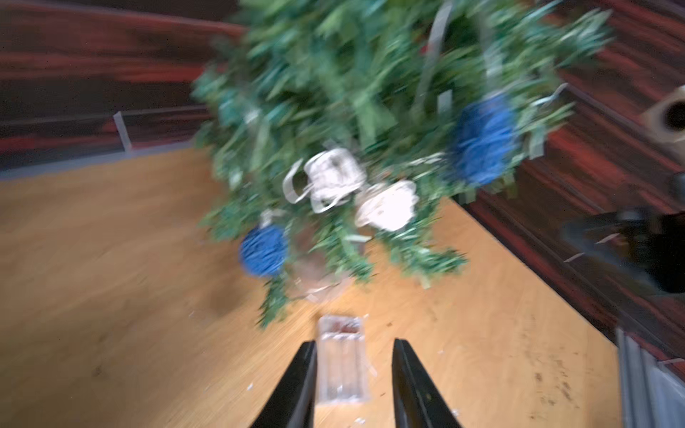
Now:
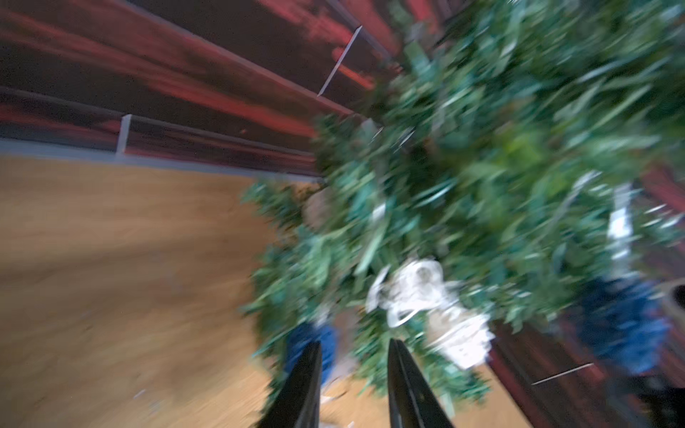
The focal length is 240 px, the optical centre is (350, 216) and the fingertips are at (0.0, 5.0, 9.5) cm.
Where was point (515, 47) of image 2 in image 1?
out of view
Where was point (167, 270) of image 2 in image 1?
[189, 230]
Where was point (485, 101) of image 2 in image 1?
out of view
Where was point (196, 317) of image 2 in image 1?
[219, 259]
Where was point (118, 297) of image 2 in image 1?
[158, 255]
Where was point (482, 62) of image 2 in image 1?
out of view
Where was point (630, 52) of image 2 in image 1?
out of view
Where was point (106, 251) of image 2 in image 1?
[141, 225]
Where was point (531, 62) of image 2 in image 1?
out of view
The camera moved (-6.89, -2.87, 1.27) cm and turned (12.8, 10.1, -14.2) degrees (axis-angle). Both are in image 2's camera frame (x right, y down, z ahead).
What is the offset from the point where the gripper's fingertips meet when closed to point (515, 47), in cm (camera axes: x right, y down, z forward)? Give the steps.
Match in image 1: out of view, so can't triangulate
Estimated depth ≈ 10.8 cm
Right of the camera ≈ 7.4 cm
Down from the camera ≈ -7.2 cm
From the fingertips = (right, down, depth) - fingertips = (7.4, -7.2, 10.8) - (0.0, 5.0, 9.5) = (7.4, -12.2, 1.3) cm
Is that point where the fingertips would close? no
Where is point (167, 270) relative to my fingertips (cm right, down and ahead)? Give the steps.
Match in image 1: (189, 230)
Lens distortion: small
Without the rotation = (189, 230) rotated by (-12.8, -10.1, 14.2) degrees = (109, 238)
Parallax in x = 109 - 167 = -58 px
Pixels from centre = 109 - 350 = -241 px
Depth = (focal length × move right - pixels from centre × move ahead) / parallax = (240 × (-6.89) - (-241) × 1.27) / (-58) = (-1653.6 - (-306.07)) / (-58) = -1347.53 / (-58) = 23.2 cm
Right of the camera ≈ -17.8 cm
Down from the camera ≈ 4.8 cm
From the fingertips = (right, down, depth) - fingertips = (-17.8, 4.8, 23.2) - (0.0, 5.0, 9.5) = (-17.8, -0.2, 13.7) cm
Is that point where the fingertips would close? no
